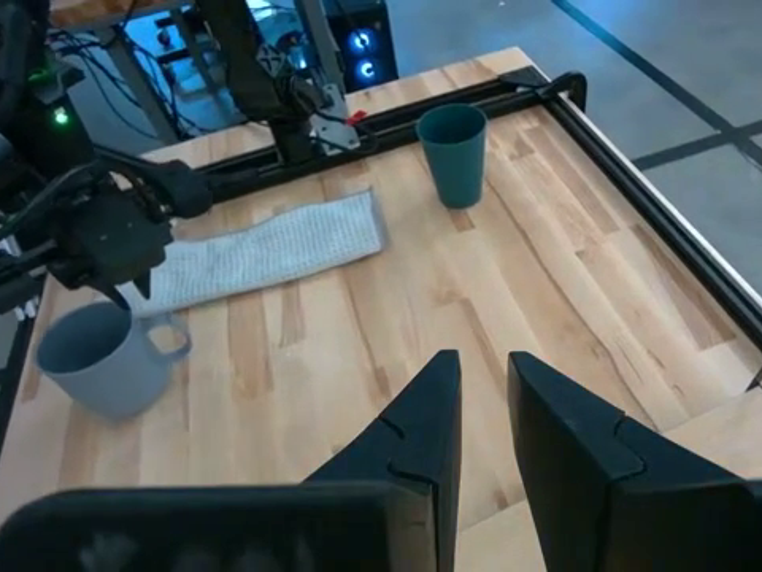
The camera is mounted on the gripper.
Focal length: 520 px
Keeping the dark green cup at [454, 124] where it is, which way must the blue-grey mug at [97, 378] be moved to reach it, right or left?
a) left b) right

b) right

Looking at the gripper camera image, is the dark green cup at [454, 124] wider than 0.1 metres?
a) No b) Yes

a) No

Does the blue-grey mug at [97, 378] span less than 0.049 metres in width?
a) Yes b) No

b) No

On the screen, to get to the dark green cup at [454, 124], which vertical direction does the blue-grey mug at [97, 378] need to take?
a) down b) up

b) up

